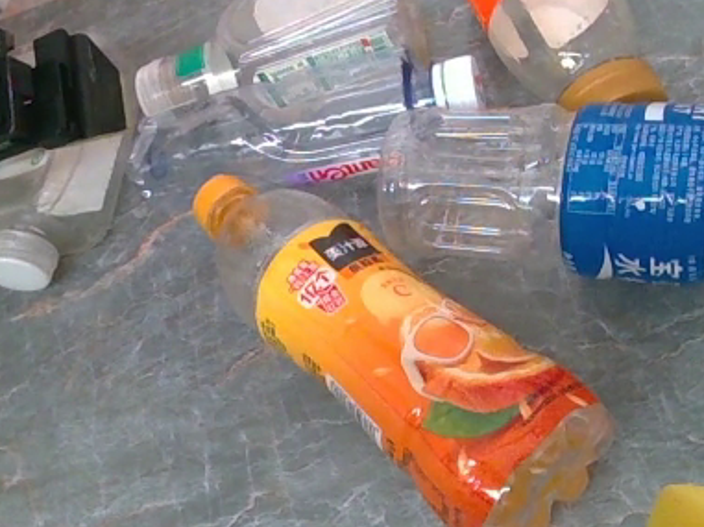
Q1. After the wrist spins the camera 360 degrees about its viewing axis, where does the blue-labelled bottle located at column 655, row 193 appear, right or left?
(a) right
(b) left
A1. (a)

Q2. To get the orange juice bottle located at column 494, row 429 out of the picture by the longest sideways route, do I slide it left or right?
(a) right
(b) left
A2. (b)

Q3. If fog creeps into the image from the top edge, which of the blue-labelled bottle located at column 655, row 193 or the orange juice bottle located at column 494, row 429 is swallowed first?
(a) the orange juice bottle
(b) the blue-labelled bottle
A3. (b)

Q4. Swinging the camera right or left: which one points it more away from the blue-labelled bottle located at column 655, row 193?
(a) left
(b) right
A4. (a)

